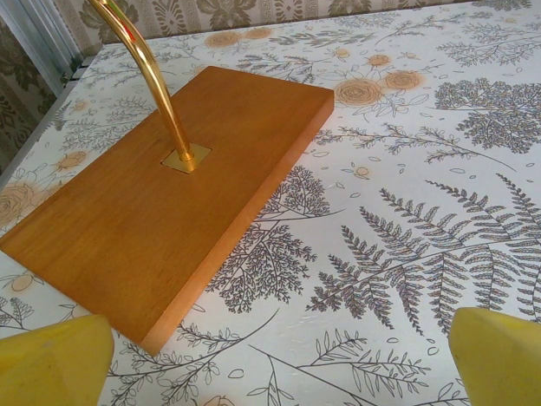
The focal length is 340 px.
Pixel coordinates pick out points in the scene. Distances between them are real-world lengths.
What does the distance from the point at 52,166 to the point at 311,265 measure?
0.721 ft

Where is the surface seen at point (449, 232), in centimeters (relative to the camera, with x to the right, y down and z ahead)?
(9.9, 1.6, 18.4)

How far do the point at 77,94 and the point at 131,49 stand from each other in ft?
0.682

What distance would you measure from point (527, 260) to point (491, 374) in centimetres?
12.1

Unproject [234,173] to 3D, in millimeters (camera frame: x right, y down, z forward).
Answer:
(-22, -18, 210)

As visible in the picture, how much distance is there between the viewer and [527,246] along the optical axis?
6.79 inches

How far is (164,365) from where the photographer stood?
156mm

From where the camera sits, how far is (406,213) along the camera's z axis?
7.69 inches

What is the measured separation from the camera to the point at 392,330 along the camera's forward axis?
0.154m

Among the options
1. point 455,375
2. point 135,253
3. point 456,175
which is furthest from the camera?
point 456,175

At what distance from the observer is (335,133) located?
0.820ft

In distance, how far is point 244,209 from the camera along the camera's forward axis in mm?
192

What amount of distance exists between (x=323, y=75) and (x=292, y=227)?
0.172 m

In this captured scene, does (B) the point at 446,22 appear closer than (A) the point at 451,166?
No

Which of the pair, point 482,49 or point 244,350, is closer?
point 244,350

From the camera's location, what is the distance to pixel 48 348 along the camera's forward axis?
2.81 inches

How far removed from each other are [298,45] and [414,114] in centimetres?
15.6

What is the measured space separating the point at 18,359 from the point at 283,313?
11.6 cm

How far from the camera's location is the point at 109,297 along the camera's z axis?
163mm

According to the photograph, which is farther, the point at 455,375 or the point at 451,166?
the point at 451,166

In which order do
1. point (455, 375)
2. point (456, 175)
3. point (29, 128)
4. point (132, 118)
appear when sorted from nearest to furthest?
point (455, 375) → point (456, 175) → point (132, 118) → point (29, 128)

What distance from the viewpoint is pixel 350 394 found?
13.9 centimetres

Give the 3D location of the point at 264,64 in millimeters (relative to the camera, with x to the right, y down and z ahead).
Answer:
(-5, -135, 330)
